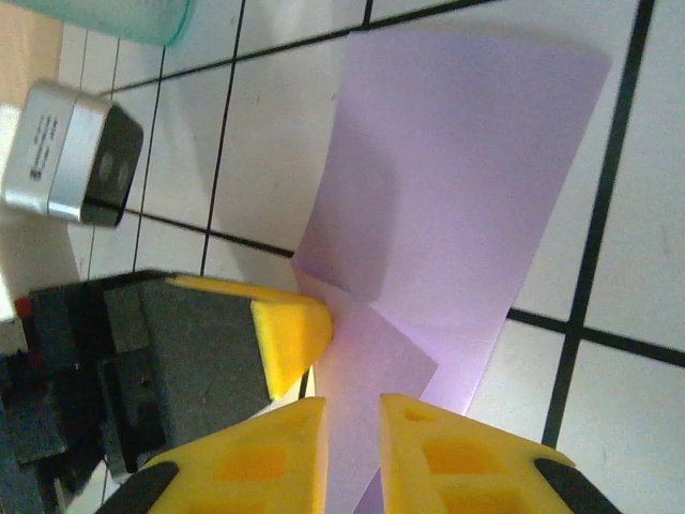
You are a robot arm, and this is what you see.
Q: Let me know the depth of the surface at <673, 280>. Tell me briefly.
A: Somewhere near 10.1 centimeters.
Q: which is nearer, the surface at <165, 148> or the surface at <325, 305>
Tell me briefly.
A: The surface at <325, 305> sits closer.
Q: distance from the surface at <165, 148> to the surface at <673, 280>? Tell me briefly.
A: My estimate is 29.3 centimeters.
Q: What's the spatial distance between the surface at <303, 217> and the surface at <325, 305>? Tell me briefly.
A: Roughly 4.4 centimeters.
